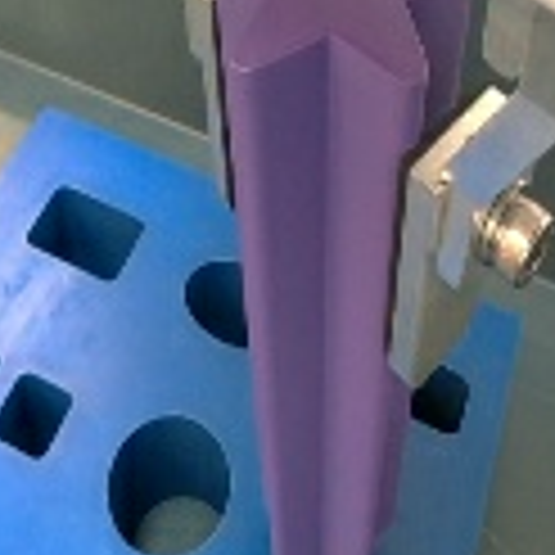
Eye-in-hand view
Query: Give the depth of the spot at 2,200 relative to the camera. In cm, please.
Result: around 31.0 cm
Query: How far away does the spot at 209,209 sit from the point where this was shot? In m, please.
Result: around 0.312 m
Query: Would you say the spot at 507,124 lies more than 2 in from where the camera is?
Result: yes
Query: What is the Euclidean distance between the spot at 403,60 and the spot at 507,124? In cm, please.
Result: around 1.7 cm
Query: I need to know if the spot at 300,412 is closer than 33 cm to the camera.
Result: yes
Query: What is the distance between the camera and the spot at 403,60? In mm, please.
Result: around 107 mm
